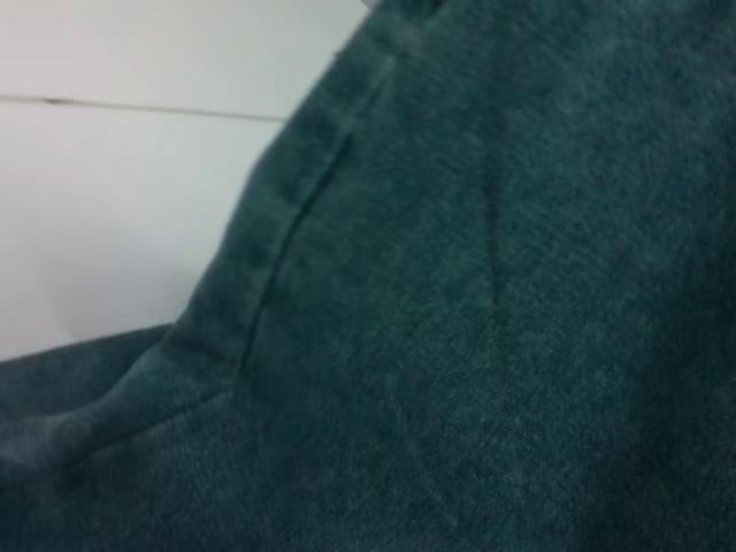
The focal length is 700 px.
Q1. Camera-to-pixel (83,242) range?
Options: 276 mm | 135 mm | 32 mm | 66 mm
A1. 276 mm

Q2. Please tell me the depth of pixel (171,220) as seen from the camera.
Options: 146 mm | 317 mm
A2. 317 mm

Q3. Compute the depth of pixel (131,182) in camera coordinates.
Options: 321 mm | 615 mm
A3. 321 mm

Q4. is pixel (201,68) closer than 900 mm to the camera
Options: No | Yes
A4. Yes

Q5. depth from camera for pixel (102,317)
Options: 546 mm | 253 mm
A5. 253 mm

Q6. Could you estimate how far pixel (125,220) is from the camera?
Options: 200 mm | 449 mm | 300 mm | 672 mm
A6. 300 mm

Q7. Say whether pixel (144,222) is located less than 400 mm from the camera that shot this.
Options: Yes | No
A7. Yes

